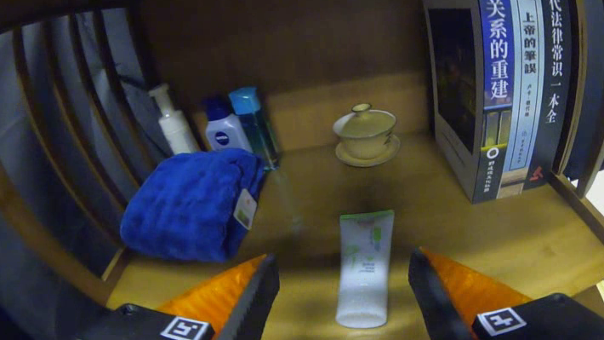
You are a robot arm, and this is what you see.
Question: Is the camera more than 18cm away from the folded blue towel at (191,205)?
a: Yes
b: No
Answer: a

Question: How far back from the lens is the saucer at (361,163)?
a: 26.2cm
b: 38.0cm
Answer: b

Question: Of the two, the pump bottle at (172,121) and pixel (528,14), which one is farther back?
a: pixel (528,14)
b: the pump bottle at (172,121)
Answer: b

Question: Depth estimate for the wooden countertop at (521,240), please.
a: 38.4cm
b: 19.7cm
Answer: b

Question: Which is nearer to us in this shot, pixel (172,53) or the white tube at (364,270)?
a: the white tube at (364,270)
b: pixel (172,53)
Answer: a

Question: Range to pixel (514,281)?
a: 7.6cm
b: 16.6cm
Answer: b

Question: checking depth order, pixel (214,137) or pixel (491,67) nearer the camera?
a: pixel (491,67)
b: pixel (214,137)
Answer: a

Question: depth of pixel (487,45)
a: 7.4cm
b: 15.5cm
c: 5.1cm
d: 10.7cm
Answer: b

